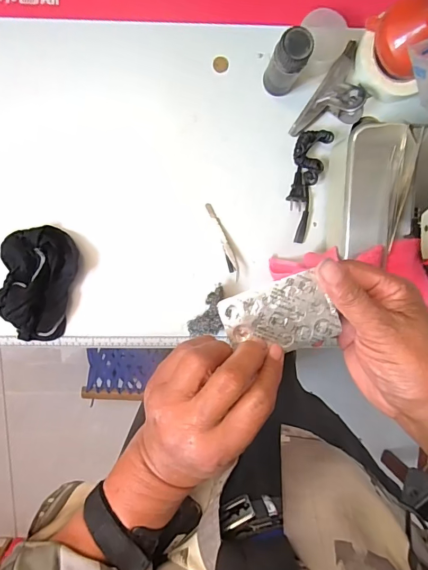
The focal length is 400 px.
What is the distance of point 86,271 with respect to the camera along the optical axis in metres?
0.584

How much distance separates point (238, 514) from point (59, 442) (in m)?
1.334

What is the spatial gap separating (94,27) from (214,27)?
0.546 ft

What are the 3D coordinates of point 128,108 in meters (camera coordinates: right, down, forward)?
(-0.122, -0.251, 0.572)

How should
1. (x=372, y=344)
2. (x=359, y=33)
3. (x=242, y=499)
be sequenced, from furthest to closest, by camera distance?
(x=359, y=33) → (x=242, y=499) → (x=372, y=344)

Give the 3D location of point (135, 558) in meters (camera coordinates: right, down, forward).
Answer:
(-0.059, 0.207, 0.303)

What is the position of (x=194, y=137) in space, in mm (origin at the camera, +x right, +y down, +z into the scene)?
(-28, -210, 572)

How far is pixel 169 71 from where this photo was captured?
0.560m

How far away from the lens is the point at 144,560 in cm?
30.4

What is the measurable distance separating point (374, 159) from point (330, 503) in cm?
37.2

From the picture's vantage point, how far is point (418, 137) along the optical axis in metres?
0.474

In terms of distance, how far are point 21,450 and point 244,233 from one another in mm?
1307

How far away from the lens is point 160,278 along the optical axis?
23.70 inches

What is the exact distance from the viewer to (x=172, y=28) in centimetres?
54.7

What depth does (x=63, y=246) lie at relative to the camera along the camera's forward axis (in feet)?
1.841

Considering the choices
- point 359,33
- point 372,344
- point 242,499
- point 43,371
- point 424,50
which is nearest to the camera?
point 372,344

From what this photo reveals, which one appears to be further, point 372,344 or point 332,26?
point 332,26

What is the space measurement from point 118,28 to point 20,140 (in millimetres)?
211

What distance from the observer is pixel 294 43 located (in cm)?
45.2

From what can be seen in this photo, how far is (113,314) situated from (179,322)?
101 millimetres

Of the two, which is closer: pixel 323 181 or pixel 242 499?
pixel 242 499

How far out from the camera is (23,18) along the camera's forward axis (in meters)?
0.546
